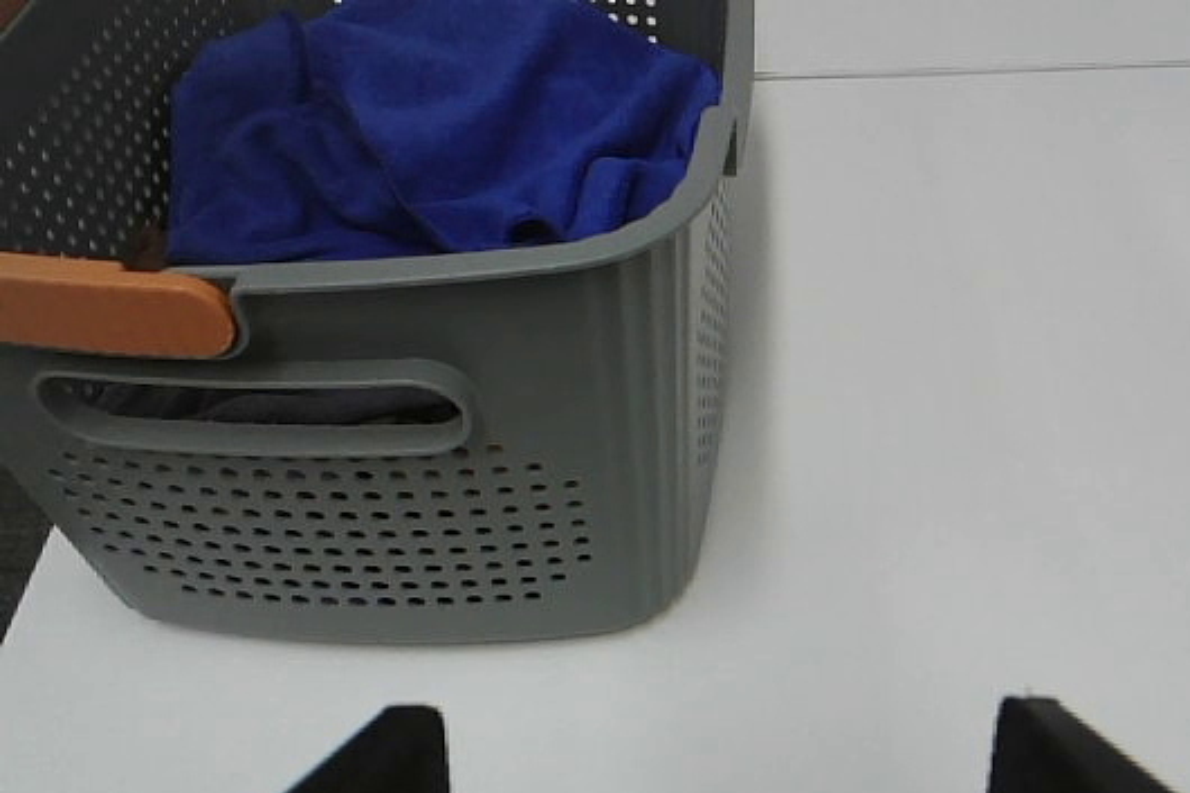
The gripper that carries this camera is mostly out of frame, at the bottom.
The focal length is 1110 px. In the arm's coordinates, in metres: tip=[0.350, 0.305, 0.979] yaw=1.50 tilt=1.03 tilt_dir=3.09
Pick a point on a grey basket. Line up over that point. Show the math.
Grey basket: at (405, 493)
Spot straight below the gripper: below the image
Gap right in the image ≈ -0.099 m
Gap up in the image ≈ 0.163 m
Image right, in the arm's axes = (cos(yaw), sin(yaw)) = (cos(1.50), sin(1.50)) = (0.071, 0.997)
Image up, in the arm's axes = (-sin(yaw), cos(yaw)) = (-0.997, 0.071)
Move = gap right · image right + gap up · image up = -0.099 · (0.071, 0.997) + 0.163 · (-0.997, 0.071) = (-0.170, -0.087) m
New position = tip + move = (0.350, 0.305) + (-0.170, -0.087) = (0.180, 0.218) m
Length of the move = √((-0.170)² + (-0.087)²) = 0.191 m
Lined up to begin with (within 0.02 m)? 0.191 ≥ 0.02, so no
